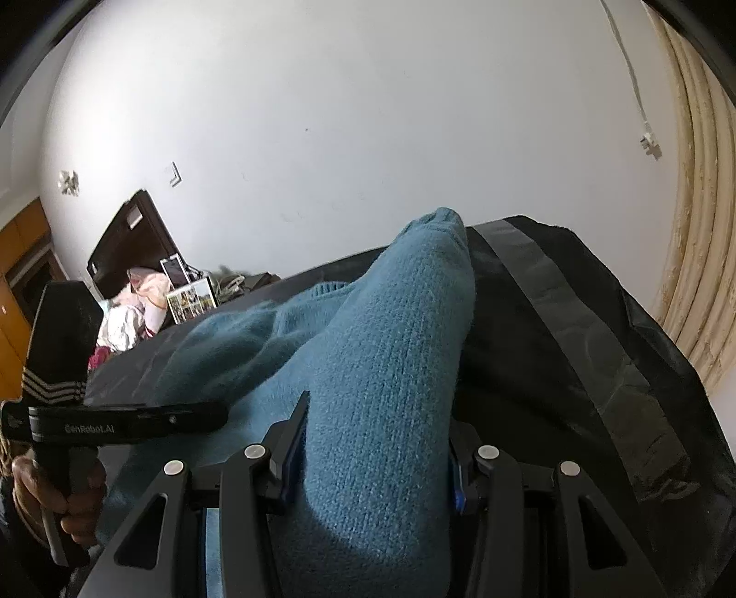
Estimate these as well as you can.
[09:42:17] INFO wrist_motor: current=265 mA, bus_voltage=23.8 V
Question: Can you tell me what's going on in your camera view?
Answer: A blue knitted garment is bunched up between black gripper jaws over a black-covered surface, with a hand holding another black gripper at the left and a plain pale wall behind.

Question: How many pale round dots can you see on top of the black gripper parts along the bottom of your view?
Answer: There are four pale round dots.

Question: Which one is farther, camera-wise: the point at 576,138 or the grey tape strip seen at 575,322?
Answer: the point at 576,138

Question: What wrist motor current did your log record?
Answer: 265 mA

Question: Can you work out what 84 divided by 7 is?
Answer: It's 12

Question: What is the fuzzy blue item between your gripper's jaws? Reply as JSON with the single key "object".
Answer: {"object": "knitted sweater"}

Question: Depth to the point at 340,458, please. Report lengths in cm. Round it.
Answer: 8 centimetres

